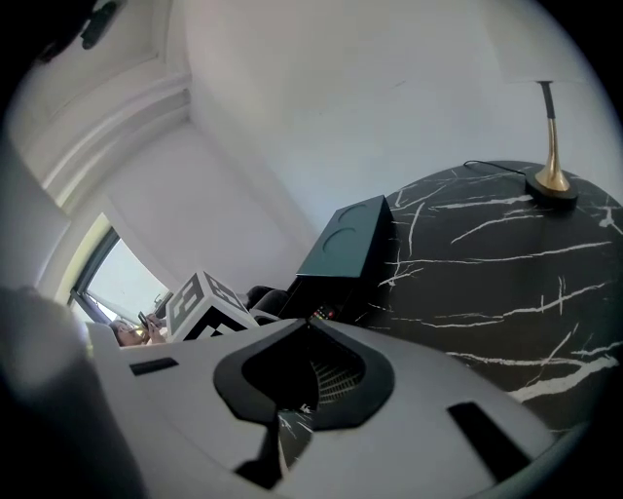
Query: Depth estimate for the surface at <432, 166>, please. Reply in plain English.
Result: It's 37 centimetres away.
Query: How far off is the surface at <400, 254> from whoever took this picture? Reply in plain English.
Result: Roughly 26 centimetres from the viewpoint.
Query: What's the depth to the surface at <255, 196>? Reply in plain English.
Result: The depth is 124 centimetres.
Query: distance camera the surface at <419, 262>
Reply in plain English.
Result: About 22 centimetres from the camera.
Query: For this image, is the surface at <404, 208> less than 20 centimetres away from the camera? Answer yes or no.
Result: no
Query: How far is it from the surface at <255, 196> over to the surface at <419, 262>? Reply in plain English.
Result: approx 132 centimetres
